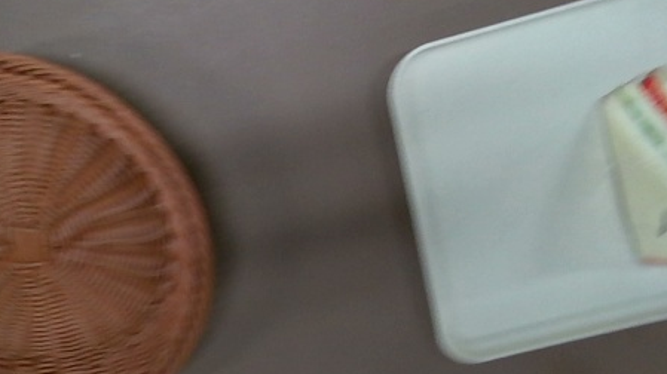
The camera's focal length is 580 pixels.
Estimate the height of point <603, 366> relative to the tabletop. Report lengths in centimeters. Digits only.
0.0

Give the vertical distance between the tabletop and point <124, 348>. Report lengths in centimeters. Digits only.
2.3

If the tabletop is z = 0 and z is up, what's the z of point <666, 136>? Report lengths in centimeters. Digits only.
3.6

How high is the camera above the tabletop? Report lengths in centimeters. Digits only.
44.0

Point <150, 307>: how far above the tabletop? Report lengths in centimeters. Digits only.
1.8

